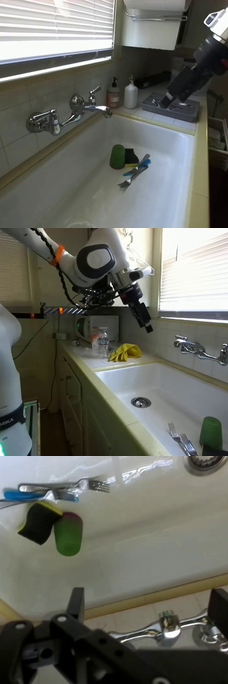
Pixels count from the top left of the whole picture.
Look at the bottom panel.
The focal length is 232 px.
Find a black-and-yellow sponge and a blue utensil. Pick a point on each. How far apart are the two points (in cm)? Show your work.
Black-and-yellow sponge: pixel (39, 524), depth ≈ 59.7 cm
Blue utensil: pixel (22, 495), depth ≈ 54.3 cm
Offset across the image ≈ 6.2 cm
Depth offset = 59.7 - 54.3 = 5.4 cm
Total distance = √(offset across the image² + depth offset²) = √(6.2² + 5.4²) = 8.2 cm
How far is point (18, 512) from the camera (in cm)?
57.8
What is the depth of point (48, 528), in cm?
60.9
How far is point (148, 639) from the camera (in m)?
0.557
